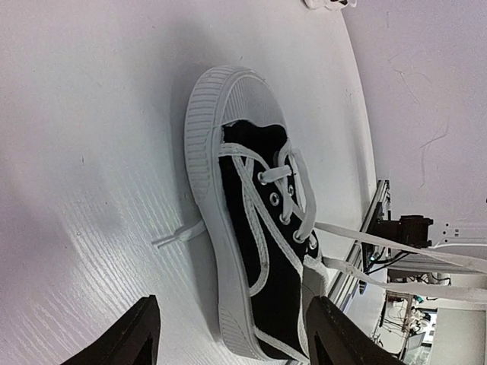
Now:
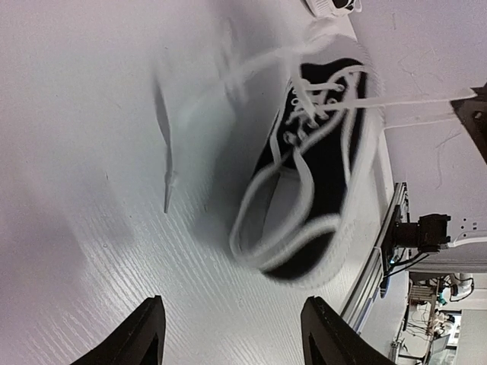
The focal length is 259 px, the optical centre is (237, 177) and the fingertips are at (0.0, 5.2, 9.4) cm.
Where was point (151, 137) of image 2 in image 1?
[131, 117]
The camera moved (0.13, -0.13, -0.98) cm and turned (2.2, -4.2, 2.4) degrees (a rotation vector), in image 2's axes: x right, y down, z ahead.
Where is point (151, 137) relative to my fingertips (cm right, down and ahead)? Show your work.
Same point in image 1: (131, 117)
Lens distortion: too large to triangulate
Depth ≈ 16.4 cm
Right of the camera ≈ -5.7 cm
Down from the camera ≈ -2.7 cm
Offset = (right, down, depth) − fingertips = (-5.7, -2.7, 16.4) − (0.0, 5.2, 9.4) = (-5.7, -7.9, 7.0) cm
Between the fingers? no
